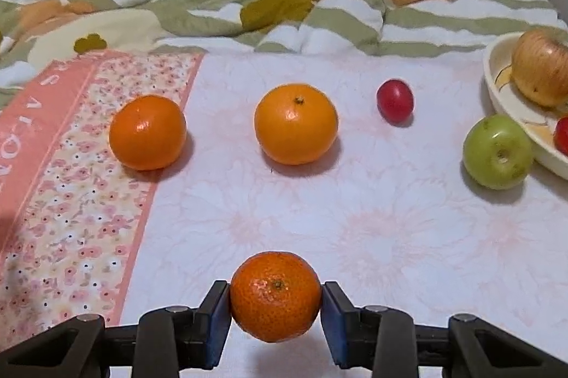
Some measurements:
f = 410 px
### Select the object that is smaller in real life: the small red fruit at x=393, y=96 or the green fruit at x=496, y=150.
The small red fruit

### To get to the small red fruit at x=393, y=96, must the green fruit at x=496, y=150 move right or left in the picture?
Left

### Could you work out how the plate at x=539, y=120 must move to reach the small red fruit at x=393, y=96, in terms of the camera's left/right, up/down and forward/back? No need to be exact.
15 centimetres to the left, 1 centimetre up, 0 centimetres back

